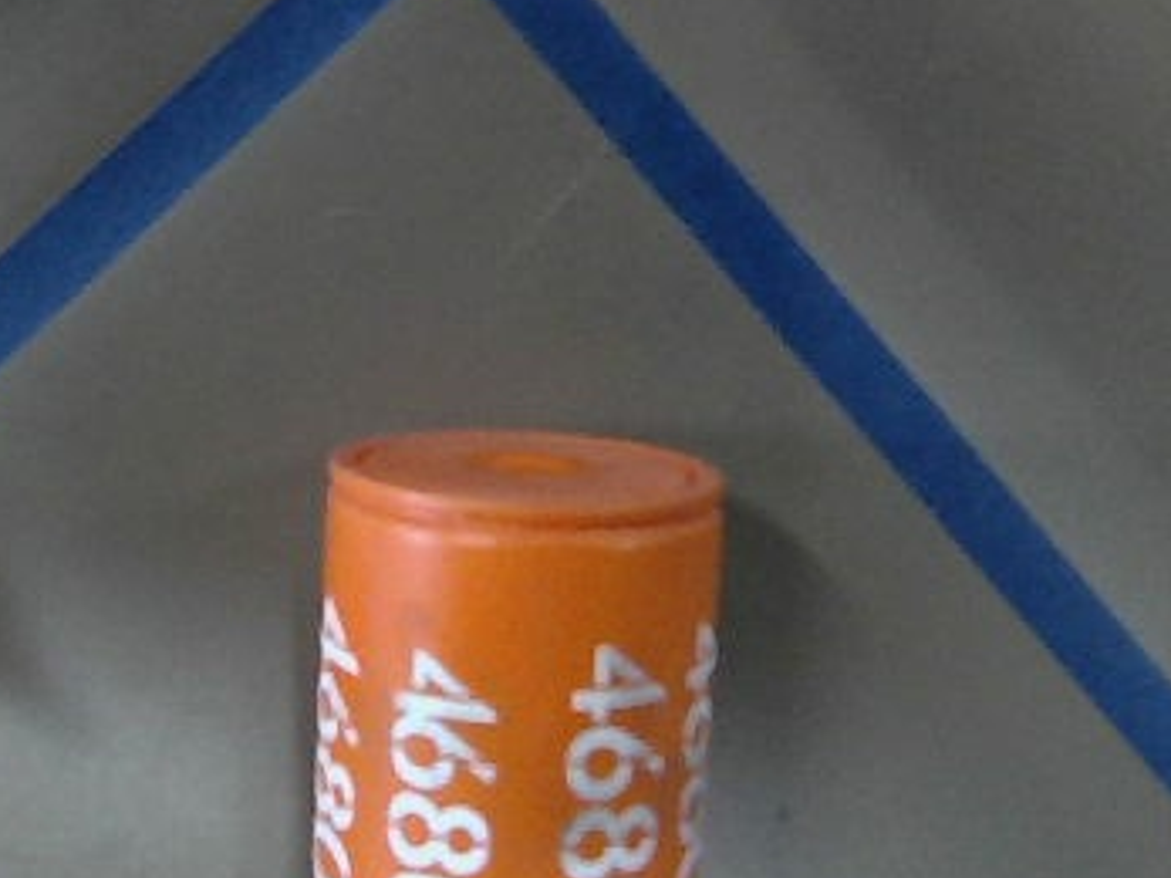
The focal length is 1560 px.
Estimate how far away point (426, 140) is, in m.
0.197
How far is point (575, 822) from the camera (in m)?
0.166
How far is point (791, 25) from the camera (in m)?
0.200
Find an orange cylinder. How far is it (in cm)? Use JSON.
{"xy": [518, 646], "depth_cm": 16.2}
